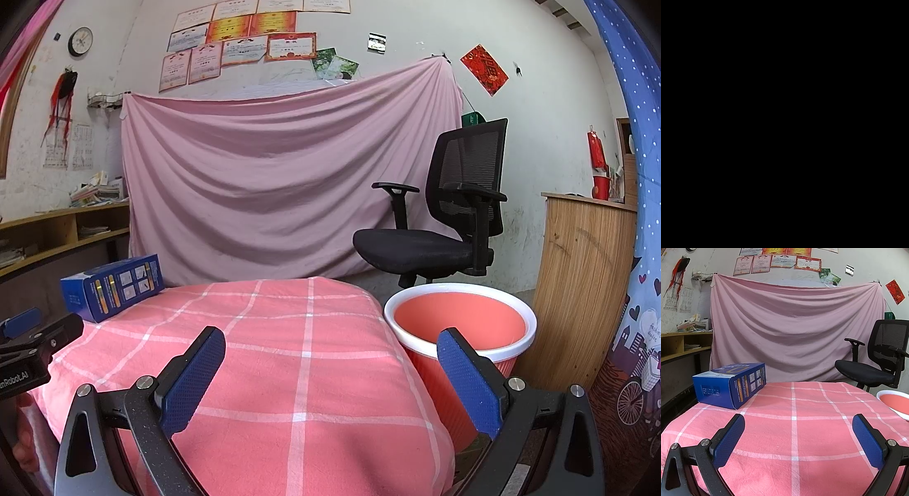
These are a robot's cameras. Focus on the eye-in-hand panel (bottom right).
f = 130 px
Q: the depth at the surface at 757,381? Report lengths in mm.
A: Somewhere near 368 millimeters.
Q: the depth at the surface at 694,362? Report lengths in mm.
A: Somewhere near 1182 millimeters.
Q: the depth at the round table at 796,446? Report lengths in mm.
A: Somewhere near 172 millimeters.
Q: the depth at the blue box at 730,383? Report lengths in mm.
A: Somewhere near 247 millimeters.
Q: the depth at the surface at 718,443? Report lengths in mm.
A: Somewhere near 64 millimeters.
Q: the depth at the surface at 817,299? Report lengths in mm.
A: Somewhere near 1056 millimeters.
